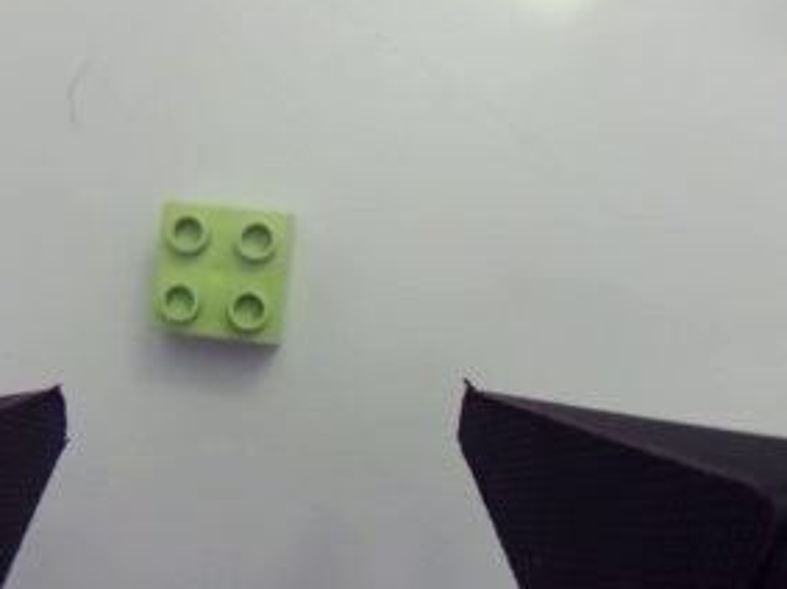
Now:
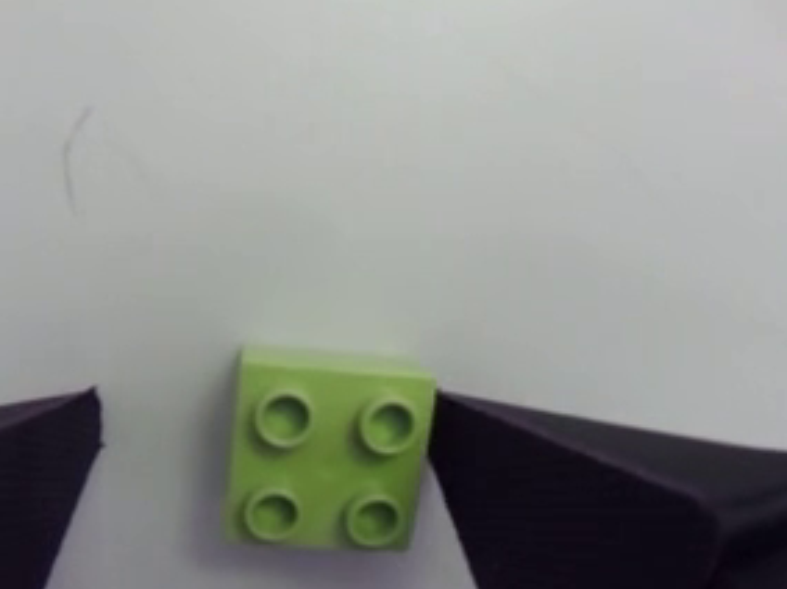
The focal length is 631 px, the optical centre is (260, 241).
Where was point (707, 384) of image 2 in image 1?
[556, 262]
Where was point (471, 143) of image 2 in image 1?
[339, 77]
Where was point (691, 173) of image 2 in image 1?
[526, 97]
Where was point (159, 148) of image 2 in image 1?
[132, 86]
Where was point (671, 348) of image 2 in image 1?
[515, 228]
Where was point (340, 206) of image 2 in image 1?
[247, 120]
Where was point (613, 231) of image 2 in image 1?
[454, 137]
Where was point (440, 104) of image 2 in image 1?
[318, 53]
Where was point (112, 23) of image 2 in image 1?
[106, 11]
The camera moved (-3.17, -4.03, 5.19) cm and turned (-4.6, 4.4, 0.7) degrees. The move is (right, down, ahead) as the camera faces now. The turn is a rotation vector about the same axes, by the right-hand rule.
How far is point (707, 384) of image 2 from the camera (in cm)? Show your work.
Same point in image 1: (556, 262)
Lens distortion: too large to triangulate
Estimated depth ≈ 11.3 cm
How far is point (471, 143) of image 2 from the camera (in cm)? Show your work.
Same point in image 1: (339, 77)
Lens distortion: too large to triangulate
Estimated depth ≈ 11.4 cm
